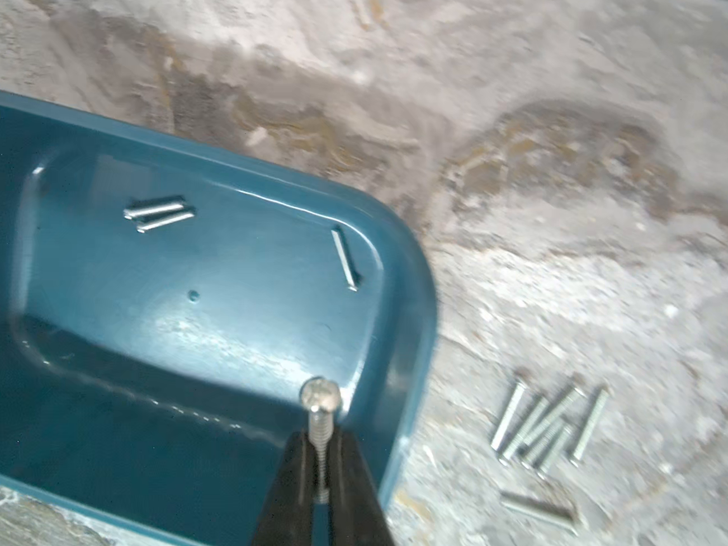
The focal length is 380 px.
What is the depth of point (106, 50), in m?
0.212
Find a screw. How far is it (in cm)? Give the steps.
Location: (519, 381)
Edges: (495, 450), (522, 378)
Apparent size = sqrt((522 - 495)^2 + (450 - 378)^2) = 77 px
True size ≈ 4.3 cm
Depth = focal length * true size / apparent size = 380 * 4.3 / 77 = 21.2 cm
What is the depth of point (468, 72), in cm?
19.6
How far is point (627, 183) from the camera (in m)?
0.196
